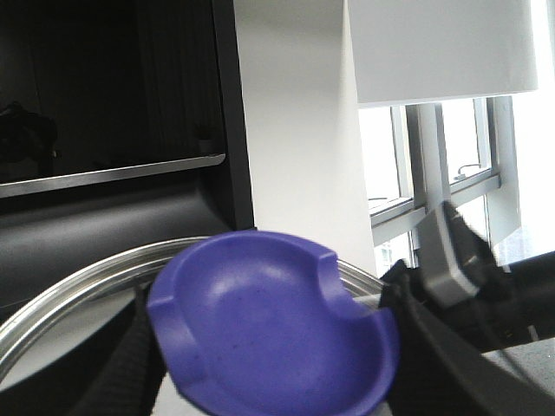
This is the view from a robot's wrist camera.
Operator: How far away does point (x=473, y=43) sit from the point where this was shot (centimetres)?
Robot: 161.4 cm
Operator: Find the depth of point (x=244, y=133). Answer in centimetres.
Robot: 56.7 cm
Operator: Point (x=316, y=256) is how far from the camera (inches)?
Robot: 4.9 in
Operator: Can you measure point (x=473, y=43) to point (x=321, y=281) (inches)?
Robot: 69.0 in
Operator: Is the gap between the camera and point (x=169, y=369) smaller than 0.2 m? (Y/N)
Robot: Y
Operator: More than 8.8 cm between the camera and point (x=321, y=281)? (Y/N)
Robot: Y
